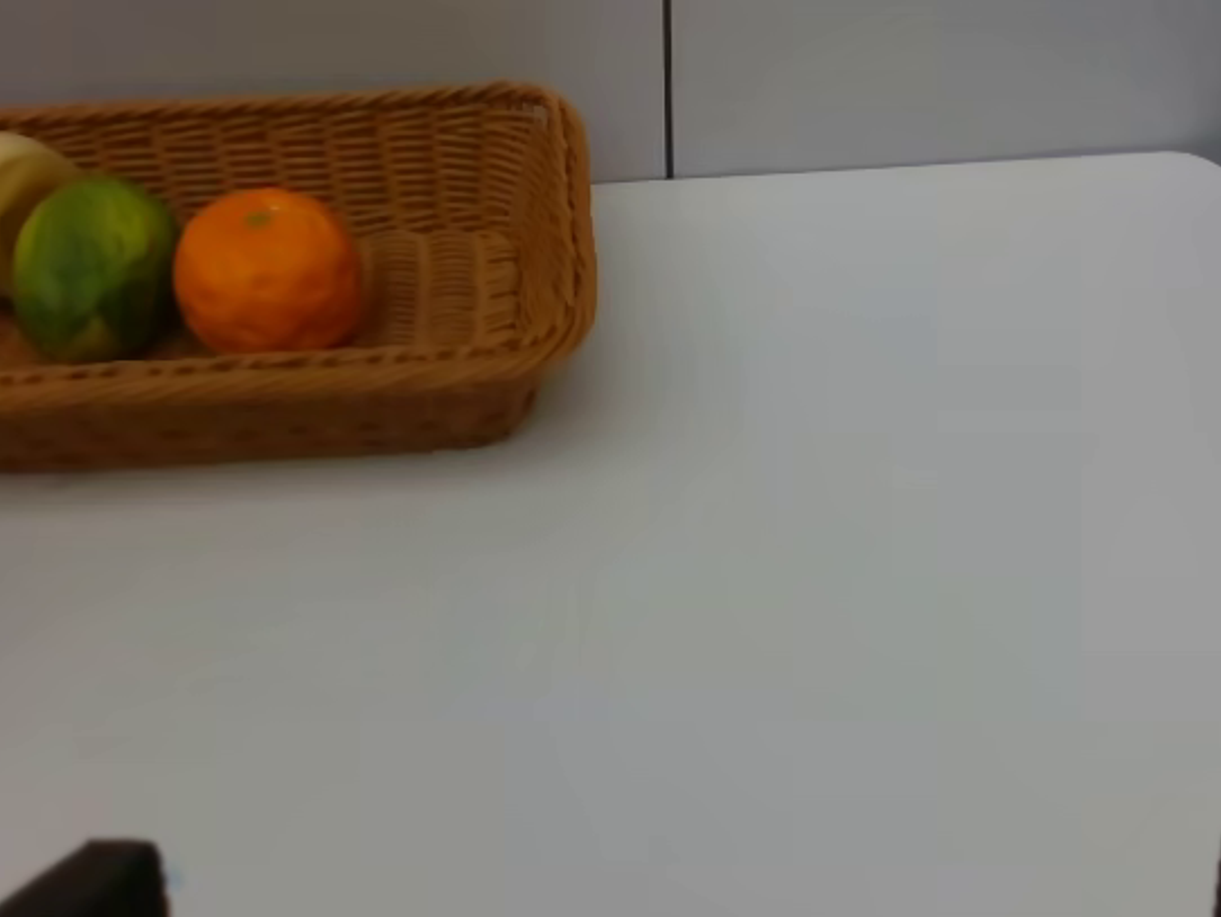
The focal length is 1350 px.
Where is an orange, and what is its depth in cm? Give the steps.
Position in the image: (266, 264)
Edge pixels: (174, 274), (358, 266)
Size in pixels = √((358 − 174)² + (274 − 266)²) = 184 px
Physical size ≈ 7.1 cm
Distance = focal length × physical size / size in pixels = 1350 × 7.1 / 184 = 52.1 cm
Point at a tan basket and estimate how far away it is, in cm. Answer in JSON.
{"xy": [460, 181], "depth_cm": 61.7}
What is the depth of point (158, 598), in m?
0.50
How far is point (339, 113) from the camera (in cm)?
59.6
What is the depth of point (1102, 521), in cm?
50.9
